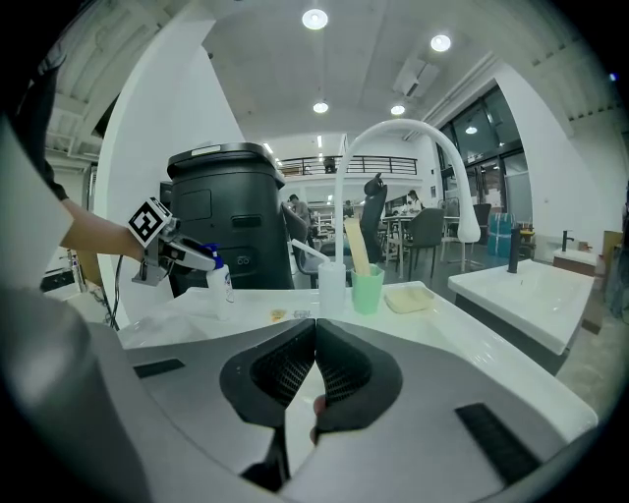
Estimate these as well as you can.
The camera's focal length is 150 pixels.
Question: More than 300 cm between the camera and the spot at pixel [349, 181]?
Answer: yep

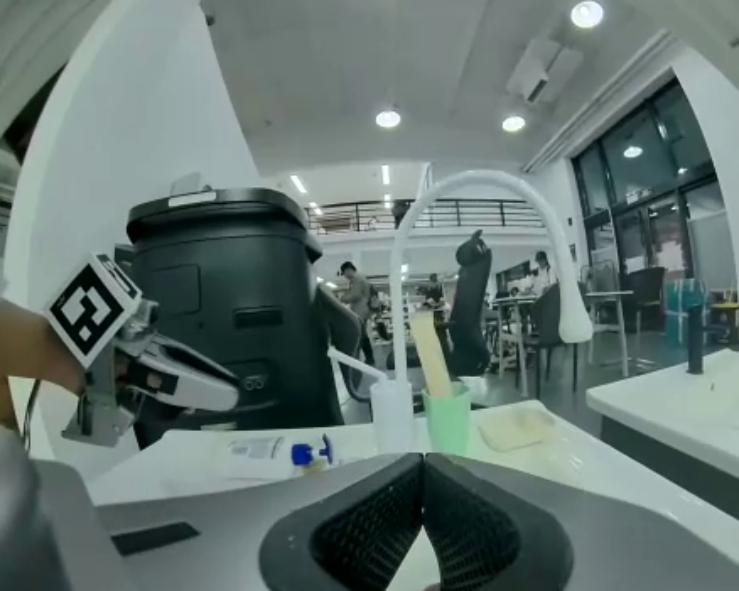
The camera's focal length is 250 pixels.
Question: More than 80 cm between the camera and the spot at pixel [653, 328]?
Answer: yep

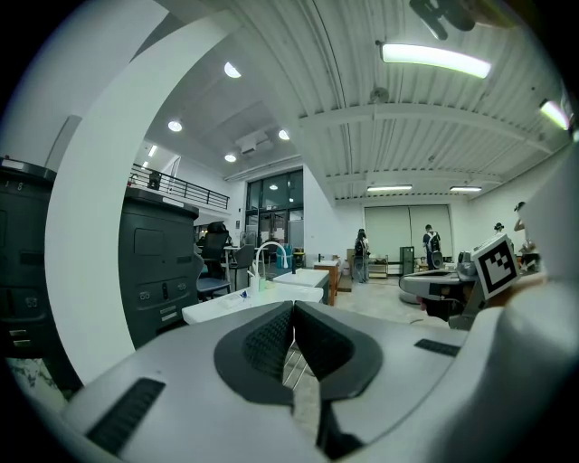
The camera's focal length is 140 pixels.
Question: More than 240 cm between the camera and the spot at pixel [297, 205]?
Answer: yep

